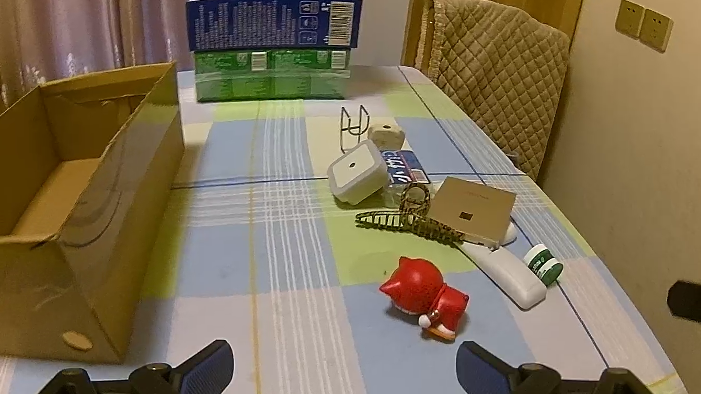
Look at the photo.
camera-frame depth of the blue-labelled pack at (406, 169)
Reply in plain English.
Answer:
The depth is 0.439 meters.
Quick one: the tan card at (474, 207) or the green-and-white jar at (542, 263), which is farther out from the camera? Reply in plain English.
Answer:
The tan card lies farther out.
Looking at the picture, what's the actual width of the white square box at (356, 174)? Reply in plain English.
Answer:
I'd estimate 0.066 meters.
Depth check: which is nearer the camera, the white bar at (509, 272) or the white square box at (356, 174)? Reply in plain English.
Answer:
Pretty sure it's the white bar.
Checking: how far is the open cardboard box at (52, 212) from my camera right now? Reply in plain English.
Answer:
It's about 0.375 meters away.
